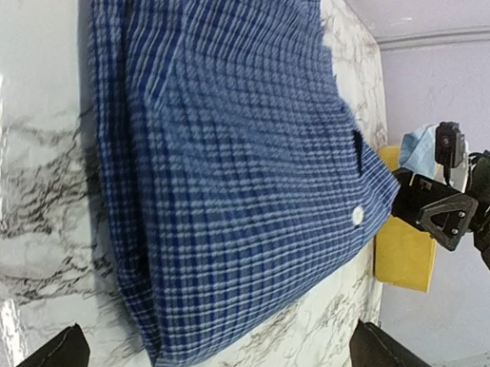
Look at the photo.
Operator: Is the shirt @ (239, 165) misaligned with the gripper's pointing axis by more than 10 mm?
Robot: Yes
Operator: For the white button @ (359, 212) to end up at the shirt @ (239, 165), does it shift right or left?
Robot: Left
Operator: If we drive the gripper forward 80 mm, do the fingertips go past the point where they'd be even with the white button @ (359, 212)?
Robot: No
